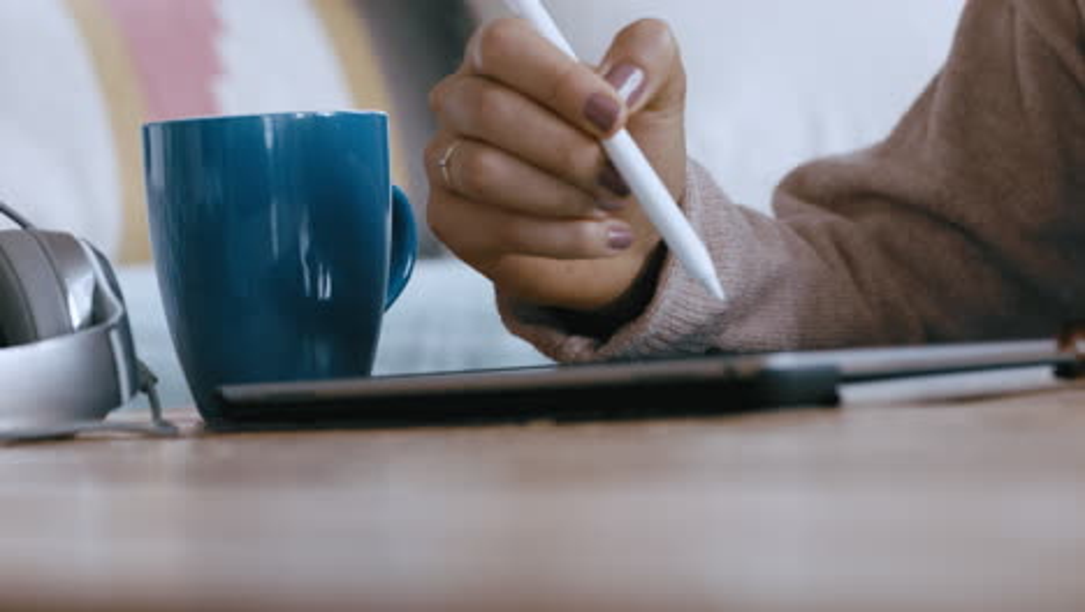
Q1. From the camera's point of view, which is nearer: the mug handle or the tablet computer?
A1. It's the tablet computer.

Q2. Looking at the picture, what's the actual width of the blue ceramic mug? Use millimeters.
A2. Roughly 92 mm.

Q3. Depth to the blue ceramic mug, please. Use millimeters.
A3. About 713 mm from the camera.

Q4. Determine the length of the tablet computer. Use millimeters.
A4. Best guess, 233 mm.

